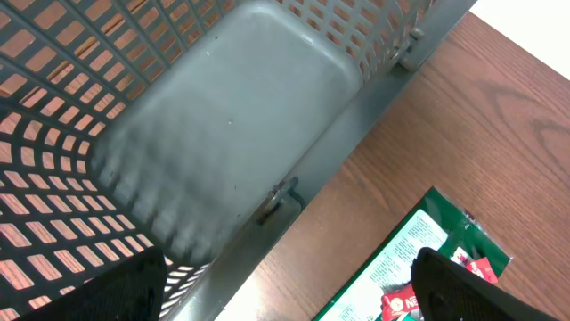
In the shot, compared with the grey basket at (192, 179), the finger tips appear lower.
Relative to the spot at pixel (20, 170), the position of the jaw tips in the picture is lower.
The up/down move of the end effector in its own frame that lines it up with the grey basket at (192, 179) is 12.5 cm down.
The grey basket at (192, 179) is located 32.8 cm from the end effector's fingertips.
